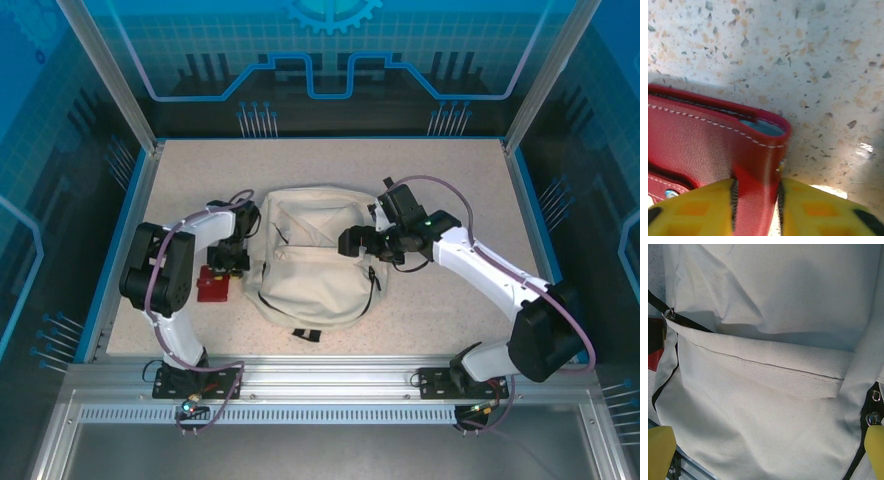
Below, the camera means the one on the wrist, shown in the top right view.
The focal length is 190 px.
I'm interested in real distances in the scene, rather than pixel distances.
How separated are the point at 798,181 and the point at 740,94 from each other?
50 mm

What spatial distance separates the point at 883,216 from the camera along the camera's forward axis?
0.289 feet

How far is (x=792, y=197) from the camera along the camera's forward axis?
0.071m

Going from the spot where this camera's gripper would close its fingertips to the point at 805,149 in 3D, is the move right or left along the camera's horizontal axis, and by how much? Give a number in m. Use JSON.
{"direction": "right", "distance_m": 0.021}

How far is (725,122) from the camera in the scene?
7.2cm

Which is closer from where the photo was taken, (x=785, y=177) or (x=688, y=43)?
(x=688, y=43)

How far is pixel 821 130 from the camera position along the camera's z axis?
7.6 centimetres

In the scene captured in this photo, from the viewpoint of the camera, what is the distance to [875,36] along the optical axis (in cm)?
5.7

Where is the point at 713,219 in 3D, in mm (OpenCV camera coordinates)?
(-16, 31, 56)

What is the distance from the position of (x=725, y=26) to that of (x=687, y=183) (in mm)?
76

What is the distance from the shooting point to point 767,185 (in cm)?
8.0

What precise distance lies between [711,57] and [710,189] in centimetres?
5.2

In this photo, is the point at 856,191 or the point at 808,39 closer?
the point at 808,39

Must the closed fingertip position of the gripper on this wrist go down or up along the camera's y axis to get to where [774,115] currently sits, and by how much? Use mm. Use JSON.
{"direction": "up", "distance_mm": 35}

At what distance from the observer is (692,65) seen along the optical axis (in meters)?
0.077

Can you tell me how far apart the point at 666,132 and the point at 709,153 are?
23mm

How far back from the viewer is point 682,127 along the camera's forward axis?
0.262ft

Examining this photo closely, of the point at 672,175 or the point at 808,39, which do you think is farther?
the point at 672,175

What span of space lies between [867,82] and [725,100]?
0.053 meters

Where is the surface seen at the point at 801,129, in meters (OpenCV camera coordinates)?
(0.014, 0.005, 0.078)

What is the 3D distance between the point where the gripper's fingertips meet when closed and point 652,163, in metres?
0.057

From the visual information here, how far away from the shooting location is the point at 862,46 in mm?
59

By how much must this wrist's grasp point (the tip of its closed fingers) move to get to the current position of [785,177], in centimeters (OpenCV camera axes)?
(1.4, -0.5, 0.0)

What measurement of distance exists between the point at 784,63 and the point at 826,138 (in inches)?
1.32

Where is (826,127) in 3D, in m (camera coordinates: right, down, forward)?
(0.023, 0.004, 0.075)
